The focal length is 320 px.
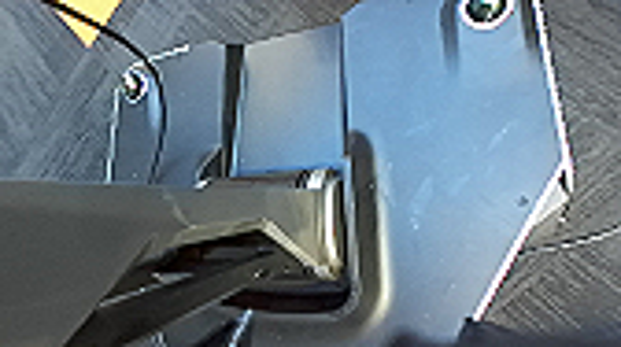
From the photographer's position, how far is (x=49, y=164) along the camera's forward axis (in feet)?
3.447

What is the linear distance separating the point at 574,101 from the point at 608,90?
5.0 centimetres

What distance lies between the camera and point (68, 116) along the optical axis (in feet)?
3.362

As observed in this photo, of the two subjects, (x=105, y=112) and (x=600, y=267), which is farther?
(x=105, y=112)

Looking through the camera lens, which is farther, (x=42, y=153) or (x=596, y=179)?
(x=42, y=153)

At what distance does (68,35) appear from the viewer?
1.038 meters

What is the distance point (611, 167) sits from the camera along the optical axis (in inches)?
21.52

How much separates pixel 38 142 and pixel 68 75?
251mm

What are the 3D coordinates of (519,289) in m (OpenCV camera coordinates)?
(0.384, 0.200, 0.566)

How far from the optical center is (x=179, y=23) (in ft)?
2.899

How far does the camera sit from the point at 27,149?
109.7 centimetres

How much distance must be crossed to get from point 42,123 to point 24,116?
4.22 inches

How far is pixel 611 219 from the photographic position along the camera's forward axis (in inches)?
20.97

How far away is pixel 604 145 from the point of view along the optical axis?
0.554 metres

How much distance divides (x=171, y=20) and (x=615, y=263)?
1.112m

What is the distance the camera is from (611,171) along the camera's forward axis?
54.6cm

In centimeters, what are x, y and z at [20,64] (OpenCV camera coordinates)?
(-98.9, -39.4, 112.5)

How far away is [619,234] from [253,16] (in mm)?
859

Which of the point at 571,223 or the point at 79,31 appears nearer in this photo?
the point at 571,223

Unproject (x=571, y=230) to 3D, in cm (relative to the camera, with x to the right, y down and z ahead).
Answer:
(46.2, 9.3, 54.9)

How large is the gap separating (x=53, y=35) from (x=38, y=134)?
0.336 metres
